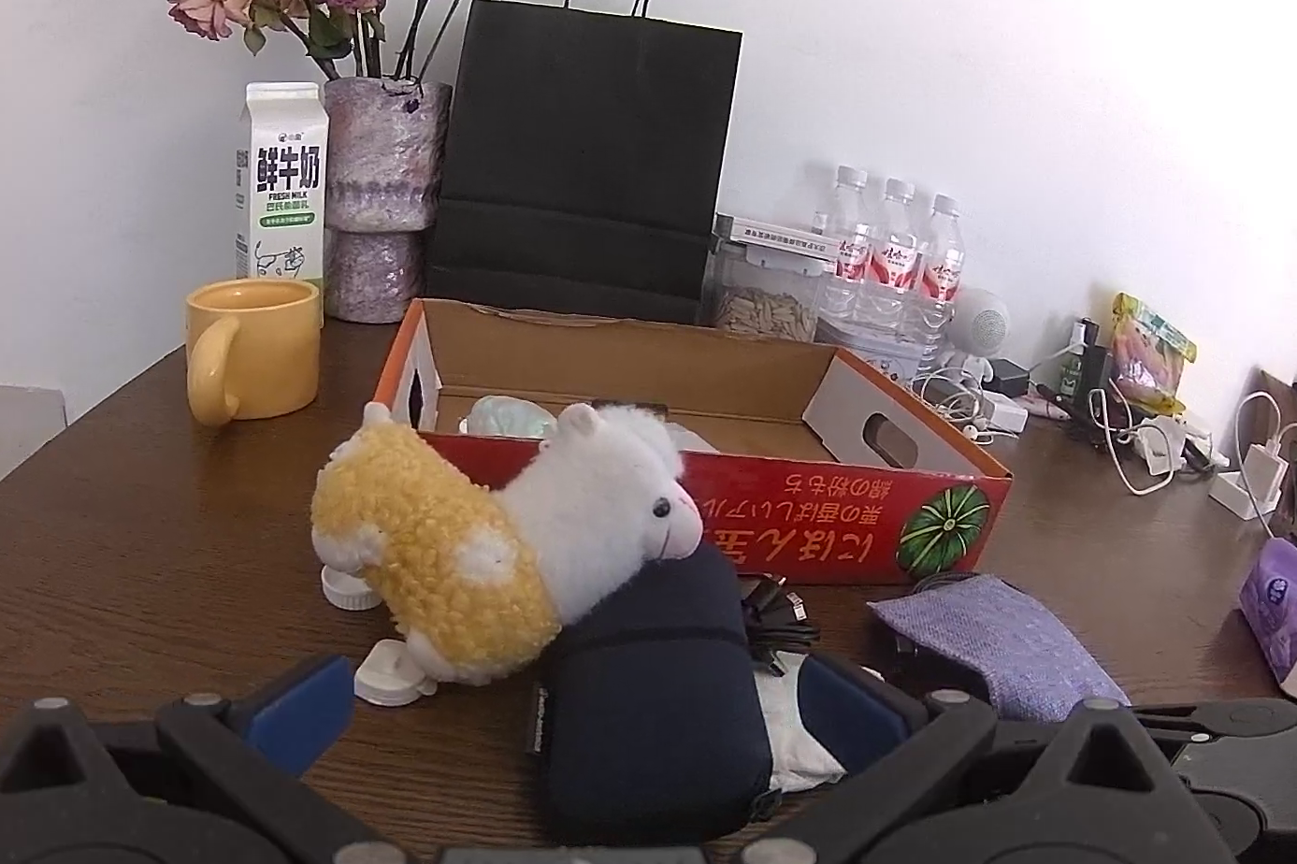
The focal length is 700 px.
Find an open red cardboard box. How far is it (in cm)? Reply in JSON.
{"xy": [815, 514], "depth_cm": 31.7}
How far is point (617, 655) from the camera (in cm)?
22.9
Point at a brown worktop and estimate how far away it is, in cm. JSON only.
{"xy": [66, 569], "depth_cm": 26.4}
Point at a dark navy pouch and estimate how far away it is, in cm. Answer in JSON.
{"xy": [646, 701], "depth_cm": 20.9}
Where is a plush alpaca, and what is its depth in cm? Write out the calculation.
Location: (507, 541)
Edges: (313, 544), (697, 544)
Size in the image = 697 - 313 = 384 px
Physical size ≈ 13.4 cm
Depth = focal length · physical size / size in the image = 700 · 13.4 / 384 = 24.4 cm
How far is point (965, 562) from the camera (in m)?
0.350
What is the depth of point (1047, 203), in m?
0.688
